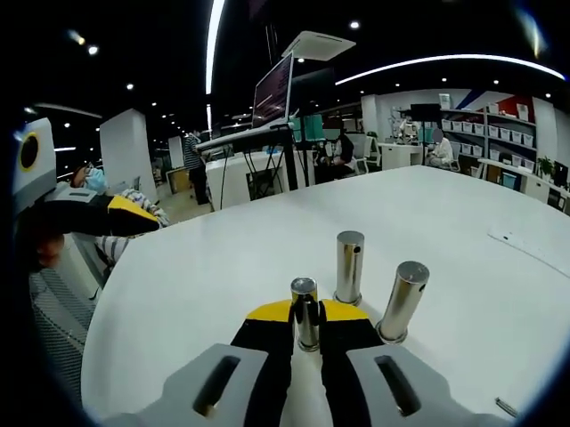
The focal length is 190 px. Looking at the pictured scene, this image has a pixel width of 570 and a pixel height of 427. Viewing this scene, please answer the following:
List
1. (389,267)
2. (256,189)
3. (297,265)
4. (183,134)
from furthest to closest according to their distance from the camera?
(183,134) > (256,189) > (297,265) > (389,267)

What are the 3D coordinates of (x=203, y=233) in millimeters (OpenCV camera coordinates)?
(-166, 28, 307)

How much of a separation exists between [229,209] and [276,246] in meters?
0.215

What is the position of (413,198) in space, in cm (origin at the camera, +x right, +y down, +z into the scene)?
(25.9, -4.2, 36.0)

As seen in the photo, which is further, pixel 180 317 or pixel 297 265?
pixel 297 265

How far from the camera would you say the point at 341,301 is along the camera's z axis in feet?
0.472

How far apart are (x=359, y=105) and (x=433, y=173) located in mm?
5945

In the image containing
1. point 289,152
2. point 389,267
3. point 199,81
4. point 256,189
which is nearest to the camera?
point 389,267

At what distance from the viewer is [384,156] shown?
9.894ft

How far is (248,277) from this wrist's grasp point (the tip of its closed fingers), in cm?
8.7

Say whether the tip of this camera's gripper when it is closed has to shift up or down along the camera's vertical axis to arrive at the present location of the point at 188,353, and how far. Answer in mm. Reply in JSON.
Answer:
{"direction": "down", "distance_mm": 45}

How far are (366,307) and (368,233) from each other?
0.132m

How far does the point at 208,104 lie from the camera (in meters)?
4.271

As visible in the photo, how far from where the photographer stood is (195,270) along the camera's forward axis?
0.675 feet

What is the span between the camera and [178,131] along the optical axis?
4545mm

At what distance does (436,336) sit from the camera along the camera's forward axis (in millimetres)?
91

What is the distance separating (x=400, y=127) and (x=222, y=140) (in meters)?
4.594

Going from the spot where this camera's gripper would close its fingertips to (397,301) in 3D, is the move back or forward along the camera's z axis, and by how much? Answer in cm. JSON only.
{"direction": "back", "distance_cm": 3.7}

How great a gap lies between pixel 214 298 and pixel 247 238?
123 millimetres

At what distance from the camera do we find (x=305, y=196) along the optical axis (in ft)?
1.457

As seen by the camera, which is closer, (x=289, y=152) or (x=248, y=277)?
(x=248, y=277)

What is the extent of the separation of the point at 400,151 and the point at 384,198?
3.079 metres

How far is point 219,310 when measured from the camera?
14.9 centimetres

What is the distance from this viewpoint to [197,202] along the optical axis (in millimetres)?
3362

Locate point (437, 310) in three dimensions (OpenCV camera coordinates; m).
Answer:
(0.120, 0.079, 0.112)

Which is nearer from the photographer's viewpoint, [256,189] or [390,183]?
[390,183]

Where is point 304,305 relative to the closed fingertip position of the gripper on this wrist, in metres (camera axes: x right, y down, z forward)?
(0.000, -0.015, -0.032)
